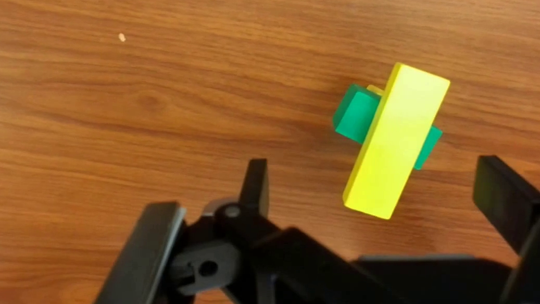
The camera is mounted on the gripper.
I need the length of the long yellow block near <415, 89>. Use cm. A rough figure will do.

9 centimeters

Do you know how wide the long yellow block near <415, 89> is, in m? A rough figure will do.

0.03 meters

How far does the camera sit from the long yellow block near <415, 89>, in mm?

207 millimeters

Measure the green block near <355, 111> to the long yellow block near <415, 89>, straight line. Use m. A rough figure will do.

0.04 meters

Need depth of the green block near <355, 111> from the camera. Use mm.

231 millimeters

